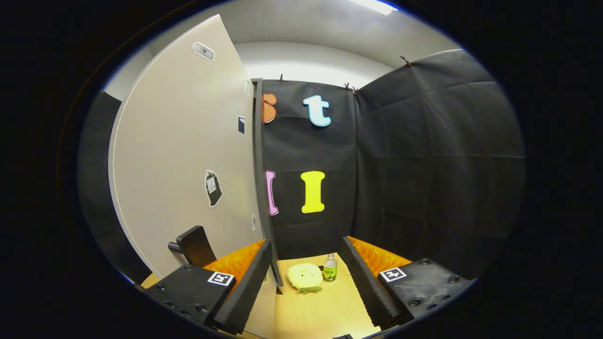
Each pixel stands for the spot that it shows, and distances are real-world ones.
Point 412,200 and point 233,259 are 84.3 centimetres apart.
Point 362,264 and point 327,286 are 66.9 centimetres apart.
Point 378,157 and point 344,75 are 87.8 centimetres apart.
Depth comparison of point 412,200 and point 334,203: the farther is point 334,203.
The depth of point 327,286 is 52.3 centimetres.
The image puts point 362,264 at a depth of 8.6 centimetres.
